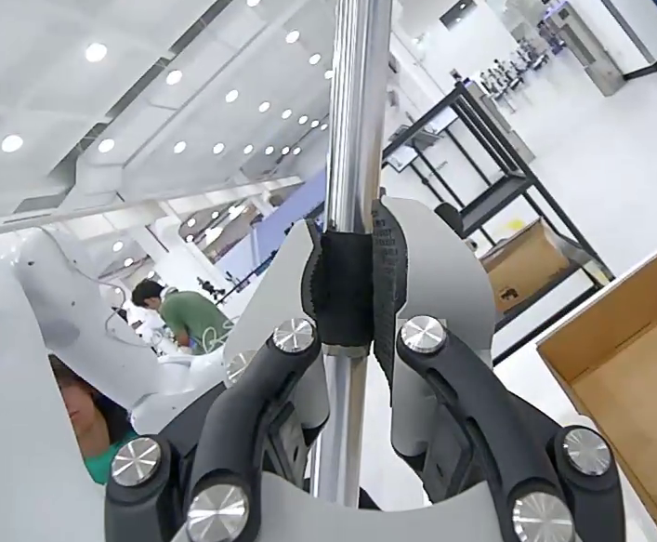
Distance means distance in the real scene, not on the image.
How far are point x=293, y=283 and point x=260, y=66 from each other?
18.8 feet

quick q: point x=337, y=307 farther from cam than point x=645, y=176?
No

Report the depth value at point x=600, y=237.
7.1 feet

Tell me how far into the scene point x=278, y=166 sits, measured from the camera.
18.6 feet

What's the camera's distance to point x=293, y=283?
0.4 feet

